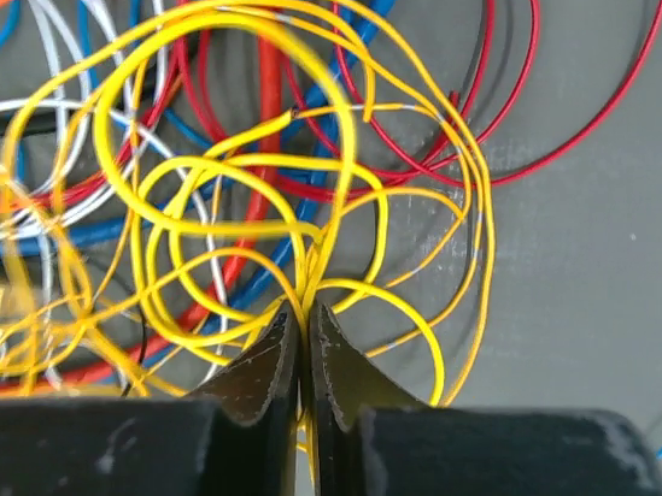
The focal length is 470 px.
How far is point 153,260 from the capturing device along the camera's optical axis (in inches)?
5.99

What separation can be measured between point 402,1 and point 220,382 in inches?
4.70

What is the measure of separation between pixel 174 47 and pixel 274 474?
0.407 feet

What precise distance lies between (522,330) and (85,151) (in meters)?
0.16

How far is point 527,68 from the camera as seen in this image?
0.464 feet

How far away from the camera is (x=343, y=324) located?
0.17 meters

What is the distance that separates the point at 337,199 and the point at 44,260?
10.1 cm

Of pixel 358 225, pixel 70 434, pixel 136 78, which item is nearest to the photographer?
pixel 70 434

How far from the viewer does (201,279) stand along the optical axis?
0.16 m

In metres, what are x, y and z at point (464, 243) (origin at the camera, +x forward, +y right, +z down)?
(0.163, 0.046, -0.001)

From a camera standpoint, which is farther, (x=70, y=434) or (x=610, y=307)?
(x=610, y=307)

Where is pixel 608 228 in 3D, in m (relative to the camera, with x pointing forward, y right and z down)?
(0.162, 0.094, -0.007)

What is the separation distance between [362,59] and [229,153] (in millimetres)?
48

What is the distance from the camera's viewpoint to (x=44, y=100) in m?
0.14

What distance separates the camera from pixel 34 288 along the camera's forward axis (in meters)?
0.16

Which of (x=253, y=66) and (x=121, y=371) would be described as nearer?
(x=253, y=66)

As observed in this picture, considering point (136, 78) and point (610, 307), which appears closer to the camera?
point (136, 78)

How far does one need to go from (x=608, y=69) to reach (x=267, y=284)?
0.13 m

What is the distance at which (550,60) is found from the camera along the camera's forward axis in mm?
146

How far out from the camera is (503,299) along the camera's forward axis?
170mm

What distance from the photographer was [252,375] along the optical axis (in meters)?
0.09

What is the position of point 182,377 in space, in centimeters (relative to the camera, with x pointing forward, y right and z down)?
(17.8, -5.6, 4.9)

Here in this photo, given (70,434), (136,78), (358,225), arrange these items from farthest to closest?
(358,225), (136,78), (70,434)
